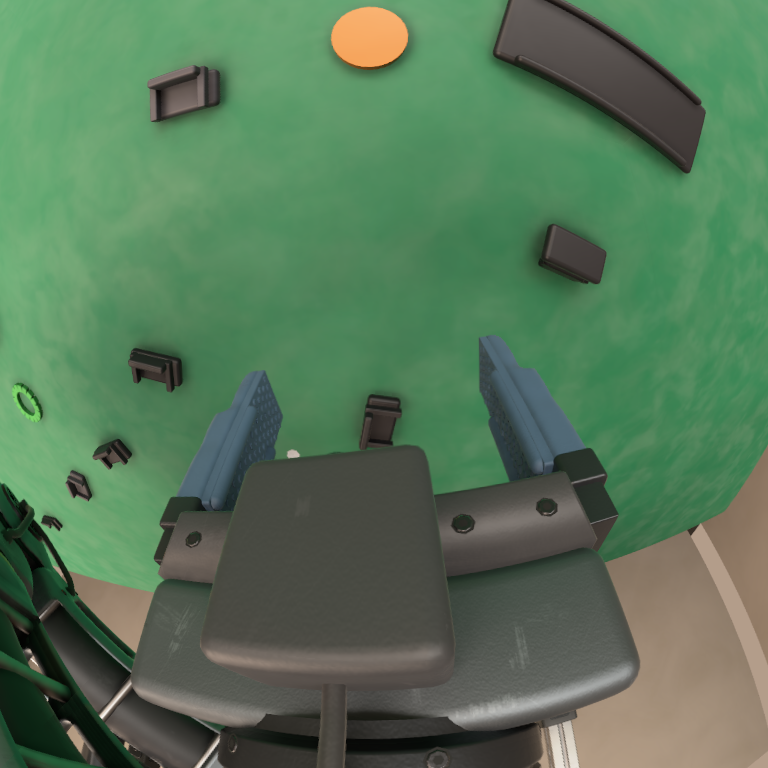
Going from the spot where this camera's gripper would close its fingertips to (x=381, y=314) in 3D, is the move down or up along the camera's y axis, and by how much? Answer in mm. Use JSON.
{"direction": "up", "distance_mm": 42}

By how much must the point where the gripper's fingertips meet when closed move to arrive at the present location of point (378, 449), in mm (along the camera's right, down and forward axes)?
(4, 13, -102)

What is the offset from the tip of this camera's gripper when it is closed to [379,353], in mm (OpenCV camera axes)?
(1, -18, 77)

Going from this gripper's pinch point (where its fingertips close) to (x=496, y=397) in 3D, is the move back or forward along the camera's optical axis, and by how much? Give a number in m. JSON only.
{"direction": "back", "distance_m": 0.027}

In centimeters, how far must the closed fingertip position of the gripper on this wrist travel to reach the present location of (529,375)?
6.9

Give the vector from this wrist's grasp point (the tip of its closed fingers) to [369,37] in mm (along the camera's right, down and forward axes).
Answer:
(-3, -178, -37)

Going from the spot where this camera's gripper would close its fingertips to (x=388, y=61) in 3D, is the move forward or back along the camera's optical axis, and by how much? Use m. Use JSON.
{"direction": "back", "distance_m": 0.028}

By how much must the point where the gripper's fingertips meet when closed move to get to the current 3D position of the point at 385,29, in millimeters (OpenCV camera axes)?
(5, -183, -40)

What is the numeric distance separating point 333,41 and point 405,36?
0.038m

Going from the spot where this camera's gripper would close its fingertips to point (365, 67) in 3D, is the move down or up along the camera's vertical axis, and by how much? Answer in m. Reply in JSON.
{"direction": "up", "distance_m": 0.164}

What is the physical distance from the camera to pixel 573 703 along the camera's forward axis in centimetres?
3.2

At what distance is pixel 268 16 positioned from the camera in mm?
112

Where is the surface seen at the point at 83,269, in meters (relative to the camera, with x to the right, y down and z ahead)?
(-0.225, -0.086, 0.187)

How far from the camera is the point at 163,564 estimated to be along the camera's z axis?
2.48 inches

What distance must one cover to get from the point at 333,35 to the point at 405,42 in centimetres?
3.8

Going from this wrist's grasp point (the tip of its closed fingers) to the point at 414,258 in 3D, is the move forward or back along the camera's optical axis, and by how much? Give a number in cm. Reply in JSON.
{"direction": "forward", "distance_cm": 4.2}

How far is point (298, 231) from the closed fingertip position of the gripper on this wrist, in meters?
0.102

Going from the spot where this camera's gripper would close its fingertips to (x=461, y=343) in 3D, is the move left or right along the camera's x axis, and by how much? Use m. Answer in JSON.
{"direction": "right", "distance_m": 0.056}

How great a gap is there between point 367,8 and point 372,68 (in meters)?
0.039

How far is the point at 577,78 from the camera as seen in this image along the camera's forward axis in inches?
4.94
